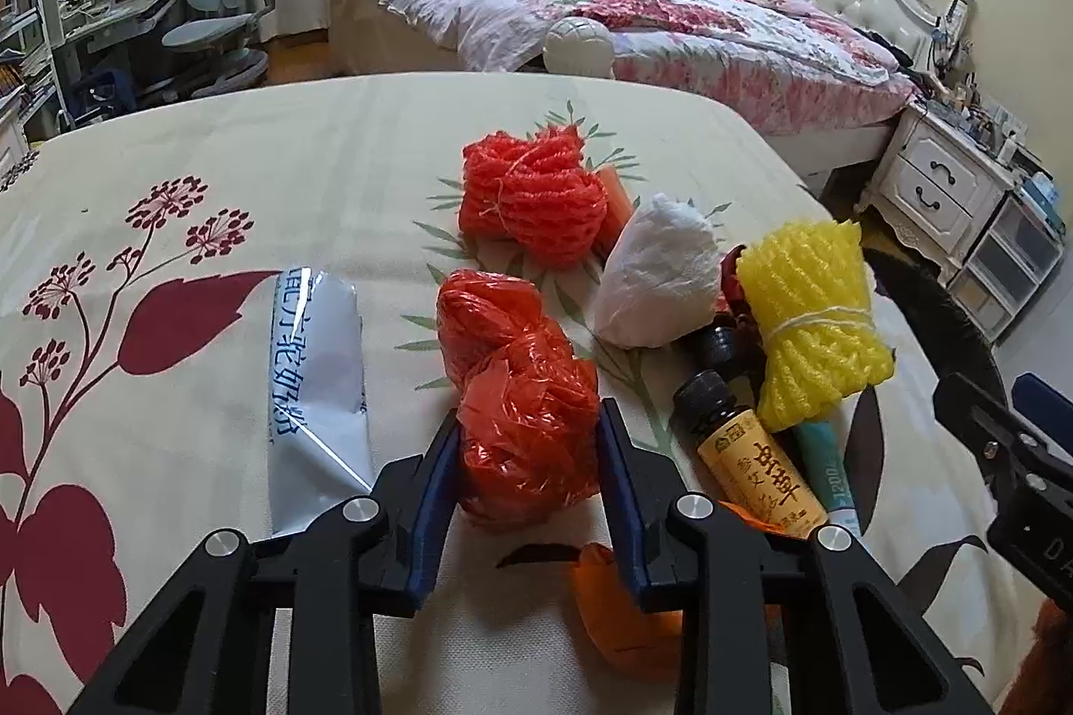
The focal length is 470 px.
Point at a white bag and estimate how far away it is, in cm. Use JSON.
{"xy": [660, 279], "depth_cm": 15.1}
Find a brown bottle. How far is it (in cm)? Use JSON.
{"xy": [748, 464], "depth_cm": 13.0}
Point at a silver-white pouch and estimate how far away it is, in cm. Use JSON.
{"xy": [315, 371], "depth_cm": 13.3}
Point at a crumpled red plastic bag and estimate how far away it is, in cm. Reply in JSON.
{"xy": [516, 379], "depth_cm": 10.6}
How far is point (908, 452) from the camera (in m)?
0.161
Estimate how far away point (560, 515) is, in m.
0.134
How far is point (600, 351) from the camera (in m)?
0.179
